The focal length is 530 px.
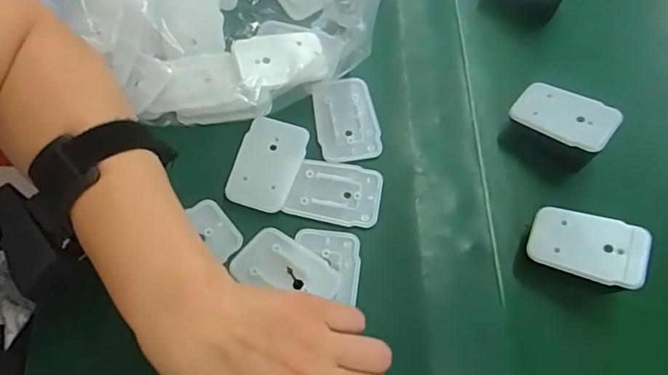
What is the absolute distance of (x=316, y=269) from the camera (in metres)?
0.345

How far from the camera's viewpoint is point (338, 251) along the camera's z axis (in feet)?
1.166

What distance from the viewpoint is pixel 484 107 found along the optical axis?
1.399 feet

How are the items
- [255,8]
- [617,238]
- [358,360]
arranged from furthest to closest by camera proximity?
1. [255,8]
2. [617,238]
3. [358,360]

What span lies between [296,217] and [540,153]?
193mm

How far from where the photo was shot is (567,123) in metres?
0.370

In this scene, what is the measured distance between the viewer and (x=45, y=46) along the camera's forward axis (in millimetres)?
296

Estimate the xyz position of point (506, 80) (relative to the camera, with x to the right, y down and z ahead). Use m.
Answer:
(0.141, -0.087, 0.433)

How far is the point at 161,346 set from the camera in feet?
0.859

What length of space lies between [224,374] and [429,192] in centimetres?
18.8

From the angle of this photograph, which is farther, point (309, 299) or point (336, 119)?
point (336, 119)

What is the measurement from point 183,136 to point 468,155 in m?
0.207

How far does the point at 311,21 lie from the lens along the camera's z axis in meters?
0.429

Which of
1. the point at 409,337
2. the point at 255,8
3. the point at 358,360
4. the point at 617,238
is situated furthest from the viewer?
the point at 255,8

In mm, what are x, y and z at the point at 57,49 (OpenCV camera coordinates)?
(-155, -77, 299)

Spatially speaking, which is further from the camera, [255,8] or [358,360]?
[255,8]

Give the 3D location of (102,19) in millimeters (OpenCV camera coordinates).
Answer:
(-169, -123, 389)

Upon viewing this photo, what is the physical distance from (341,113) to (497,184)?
0.415ft

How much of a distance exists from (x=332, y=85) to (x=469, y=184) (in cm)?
12.6

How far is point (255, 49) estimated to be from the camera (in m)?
0.395

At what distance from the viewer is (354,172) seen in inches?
14.92

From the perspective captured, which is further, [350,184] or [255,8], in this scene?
[255,8]

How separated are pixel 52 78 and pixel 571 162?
35.4cm
